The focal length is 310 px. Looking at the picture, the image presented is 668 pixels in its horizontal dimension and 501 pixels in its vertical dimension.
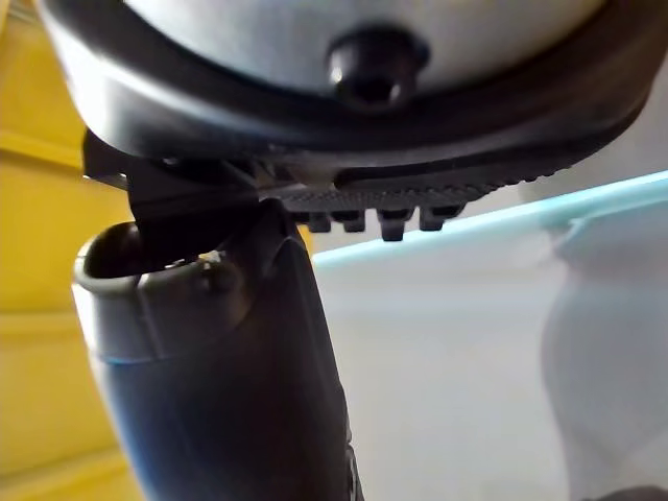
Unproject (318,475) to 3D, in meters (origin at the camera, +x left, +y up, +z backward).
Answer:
(0.006, -0.056, -0.081)

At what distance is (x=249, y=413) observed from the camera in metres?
0.060

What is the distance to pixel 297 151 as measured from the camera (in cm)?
6.1

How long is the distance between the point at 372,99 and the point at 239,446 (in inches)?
2.96

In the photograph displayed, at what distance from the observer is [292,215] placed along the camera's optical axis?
0.295 ft

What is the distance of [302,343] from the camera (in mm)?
66

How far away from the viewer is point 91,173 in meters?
0.076

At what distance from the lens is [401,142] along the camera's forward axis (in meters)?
0.062

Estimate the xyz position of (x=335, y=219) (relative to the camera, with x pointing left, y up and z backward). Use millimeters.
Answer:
(2, 11, -102)

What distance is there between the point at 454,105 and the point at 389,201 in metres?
0.030

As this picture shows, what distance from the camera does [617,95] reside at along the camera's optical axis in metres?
0.067

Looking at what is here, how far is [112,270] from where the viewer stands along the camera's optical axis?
70mm

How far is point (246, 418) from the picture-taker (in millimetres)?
61

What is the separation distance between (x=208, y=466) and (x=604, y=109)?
0.117 metres

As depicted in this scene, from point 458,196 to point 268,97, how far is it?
0.062m

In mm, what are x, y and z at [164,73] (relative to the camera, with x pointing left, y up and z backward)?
(32, 32, -57)

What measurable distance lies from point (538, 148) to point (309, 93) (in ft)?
0.181

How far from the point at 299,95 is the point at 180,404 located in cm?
6.1
